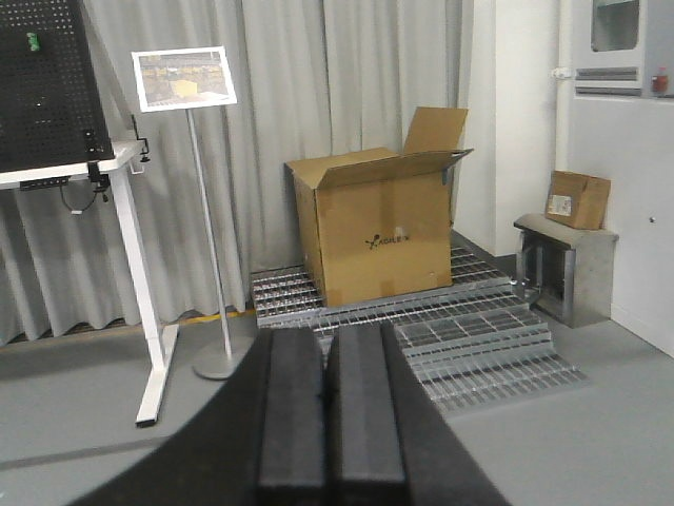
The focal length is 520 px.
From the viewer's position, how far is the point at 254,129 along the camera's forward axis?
227.7 centimetres

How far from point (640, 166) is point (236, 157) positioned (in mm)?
1532

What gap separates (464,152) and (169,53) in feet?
3.231

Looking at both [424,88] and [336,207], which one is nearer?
[336,207]

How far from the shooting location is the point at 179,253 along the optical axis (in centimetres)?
229.2

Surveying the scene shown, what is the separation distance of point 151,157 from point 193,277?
55.4cm

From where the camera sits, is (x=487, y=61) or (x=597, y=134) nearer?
(x=597, y=134)

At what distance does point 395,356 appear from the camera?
100 mm

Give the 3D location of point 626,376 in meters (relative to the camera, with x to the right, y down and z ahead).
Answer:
(0.975, 0.477, 1.698)

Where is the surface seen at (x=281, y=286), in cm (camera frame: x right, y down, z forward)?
(-17.8, 23.4, 214.4)

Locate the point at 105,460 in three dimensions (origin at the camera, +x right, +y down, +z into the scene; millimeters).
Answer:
(-638, 672, 1526)

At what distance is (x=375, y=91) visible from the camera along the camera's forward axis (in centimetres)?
231.4

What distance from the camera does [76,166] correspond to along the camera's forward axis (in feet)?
4.764

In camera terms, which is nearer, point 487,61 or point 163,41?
point 163,41

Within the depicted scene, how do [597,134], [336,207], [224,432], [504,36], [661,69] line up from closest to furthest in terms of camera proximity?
[224,432]
[661,69]
[336,207]
[597,134]
[504,36]

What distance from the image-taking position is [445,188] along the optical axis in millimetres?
1847

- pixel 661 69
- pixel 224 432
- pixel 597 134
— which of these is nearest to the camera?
pixel 224 432

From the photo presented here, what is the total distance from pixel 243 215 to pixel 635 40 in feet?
5.257

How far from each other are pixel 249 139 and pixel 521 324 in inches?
52.08

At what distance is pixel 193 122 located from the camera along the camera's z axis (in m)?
1.717

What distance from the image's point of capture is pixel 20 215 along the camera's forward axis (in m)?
2.125

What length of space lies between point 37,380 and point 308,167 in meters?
1.333

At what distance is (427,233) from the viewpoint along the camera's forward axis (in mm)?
1874
